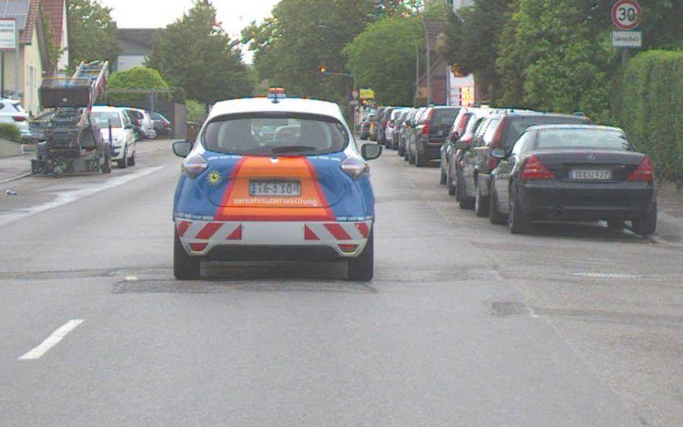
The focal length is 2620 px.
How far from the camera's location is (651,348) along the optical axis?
16.7m

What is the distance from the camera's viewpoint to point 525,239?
29414 mm

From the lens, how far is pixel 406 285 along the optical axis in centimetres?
2217

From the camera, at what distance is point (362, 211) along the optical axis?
21.3 m

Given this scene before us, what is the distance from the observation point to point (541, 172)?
30.2 meters

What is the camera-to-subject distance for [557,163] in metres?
30.1

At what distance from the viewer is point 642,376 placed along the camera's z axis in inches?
586

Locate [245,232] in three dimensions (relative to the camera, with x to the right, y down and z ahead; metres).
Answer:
(-0.77, 0.15, 21.30)

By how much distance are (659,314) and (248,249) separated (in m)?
3.57

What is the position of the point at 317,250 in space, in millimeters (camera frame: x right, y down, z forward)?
(-194, 296, 21287)

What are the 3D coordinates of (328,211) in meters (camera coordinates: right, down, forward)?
(-0.10, -0.02, 21.28)

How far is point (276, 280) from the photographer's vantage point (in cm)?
2188

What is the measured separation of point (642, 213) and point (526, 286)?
8.27 metres

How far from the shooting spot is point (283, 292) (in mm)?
21064
